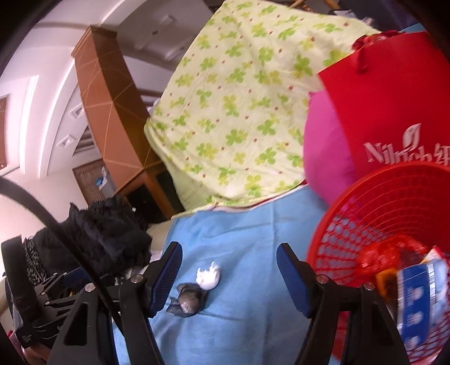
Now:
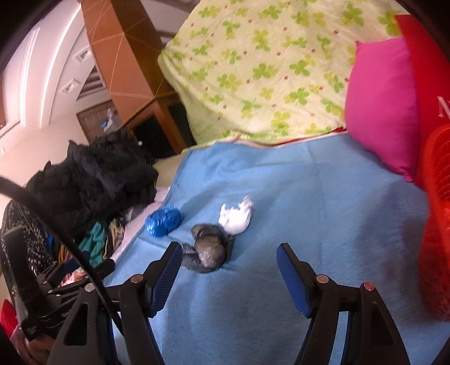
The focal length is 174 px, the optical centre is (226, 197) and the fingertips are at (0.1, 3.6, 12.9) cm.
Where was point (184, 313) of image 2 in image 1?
[172, 344]
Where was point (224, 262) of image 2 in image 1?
[199, 309]
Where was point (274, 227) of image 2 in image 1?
[236, 282]
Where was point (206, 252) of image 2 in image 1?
[185, 302]
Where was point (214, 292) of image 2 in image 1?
[192, 330]
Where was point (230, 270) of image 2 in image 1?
[204, 314]
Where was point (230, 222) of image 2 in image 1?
[204, 281]
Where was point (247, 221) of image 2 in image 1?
[216, 279]
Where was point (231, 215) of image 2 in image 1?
[204, 275]
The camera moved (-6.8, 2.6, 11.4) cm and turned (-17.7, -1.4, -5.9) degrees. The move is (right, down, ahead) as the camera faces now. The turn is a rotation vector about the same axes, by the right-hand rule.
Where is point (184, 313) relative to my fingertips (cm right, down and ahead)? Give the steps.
In image 1: (172, 344)
Lens distortion: too large to triangulate
Depth ≈ 22.0 cm
Right of the camera ≈ -6.5 cm
Down from the camera ≈ 18.2 cm
Offset = (right, down, depth) − fingertips = (-6.5, 18.2, 22.0) − (0.1, 3.6, 12.9) = (-6.6, 14.6, 9.1) cm
If I closed now, would that point be between the fingertips? no
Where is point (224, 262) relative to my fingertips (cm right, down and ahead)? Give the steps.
In image 1: (199, 309)
Lens distortion: too large to triangulate
Depth ≈ 27.1 cm
Right of the camera ≈ -0.5 cm
Down from the camera ≈ 10.7 cm
Offset = (right, down, depth) − fingertips = (-0.5, 10.7, 27.1) − (0.1, 3.6, 12.9) = (-0.6, 7.1, 14.2) cm
If I closed now, would that point be between the fingertips? no
